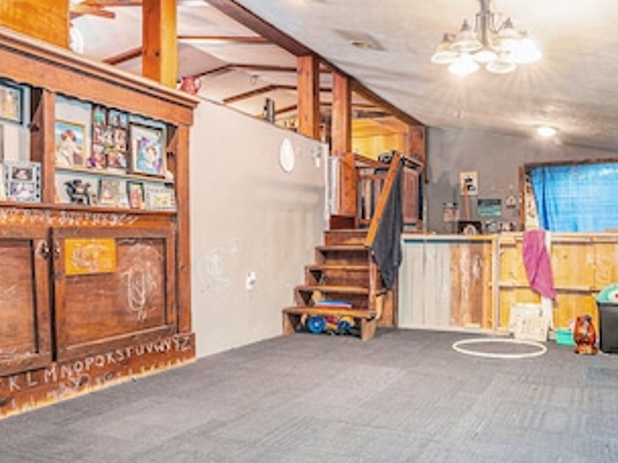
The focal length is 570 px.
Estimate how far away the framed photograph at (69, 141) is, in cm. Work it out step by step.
Opposite edges: (71, 122), (71, 168)
Actual size ≈ 31.7 cm
Apparent size = 168 − 122 = 46 px
Depth = focal length × actual size ÷ apparent size = 570 × 31.7 ÷ 46 = 392.8 cm
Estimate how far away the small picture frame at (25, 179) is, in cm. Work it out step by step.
Opposite edges: (22, 162), (22, 202)
Actual size ≈ 24.9 cm
Apparent size = 202 − 162 = 40 px
Depth = focal length × actual size ÷ apparent size = 570 × 24.9 ÷ 40 = 354.8 cm
